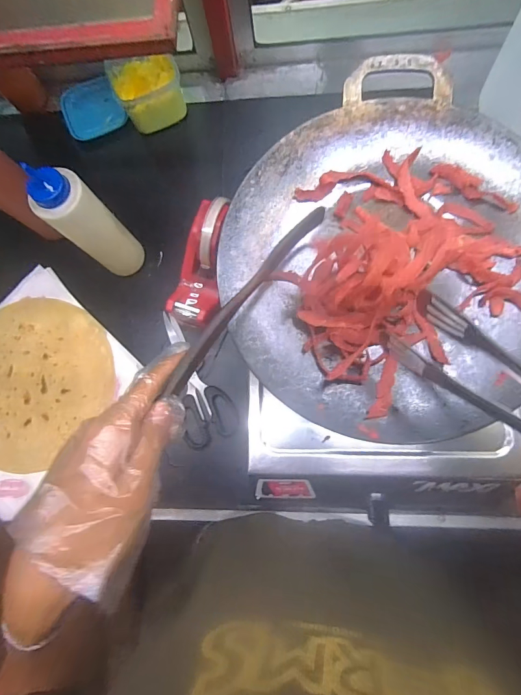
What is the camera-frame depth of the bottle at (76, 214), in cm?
44.8
